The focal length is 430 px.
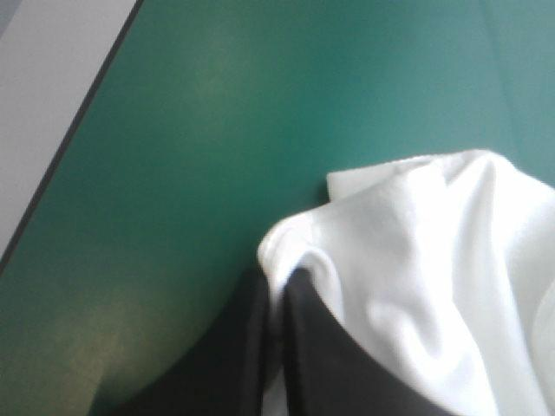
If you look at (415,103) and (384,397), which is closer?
(384,397)

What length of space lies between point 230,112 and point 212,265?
2.09 inches

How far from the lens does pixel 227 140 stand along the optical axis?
5.80 inches

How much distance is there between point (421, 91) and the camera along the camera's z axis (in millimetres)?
151

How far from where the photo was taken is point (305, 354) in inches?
3.00

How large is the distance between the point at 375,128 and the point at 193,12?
8.0 cm

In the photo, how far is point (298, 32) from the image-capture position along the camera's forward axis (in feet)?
0.517

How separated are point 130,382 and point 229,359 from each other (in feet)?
0.236

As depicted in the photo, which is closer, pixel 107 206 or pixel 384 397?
pixel 384 397

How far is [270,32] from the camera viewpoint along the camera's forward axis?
158mm

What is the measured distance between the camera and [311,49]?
0.511 feet

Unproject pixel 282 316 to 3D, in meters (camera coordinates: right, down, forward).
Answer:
(0.002, 0.033, 0.108)

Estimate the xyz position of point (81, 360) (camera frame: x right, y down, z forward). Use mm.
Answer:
(-58, 53, 131)

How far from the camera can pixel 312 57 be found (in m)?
0.155

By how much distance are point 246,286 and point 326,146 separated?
0.205 ft

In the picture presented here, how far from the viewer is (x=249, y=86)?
0.500 feet
